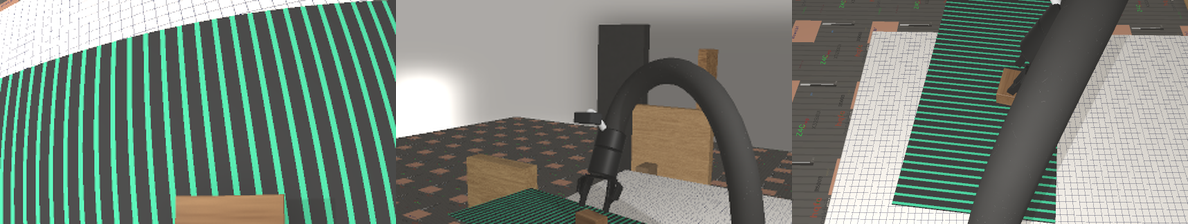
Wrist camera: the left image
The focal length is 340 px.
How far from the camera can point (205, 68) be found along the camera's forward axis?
247 millimetres

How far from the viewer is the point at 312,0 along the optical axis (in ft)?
0.83

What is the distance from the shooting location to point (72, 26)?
29.6 centimetres

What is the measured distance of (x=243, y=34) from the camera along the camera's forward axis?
25.2cm

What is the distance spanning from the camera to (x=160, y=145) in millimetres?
233

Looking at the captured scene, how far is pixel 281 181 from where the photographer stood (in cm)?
20.6

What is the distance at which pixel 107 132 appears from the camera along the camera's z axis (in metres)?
0.25
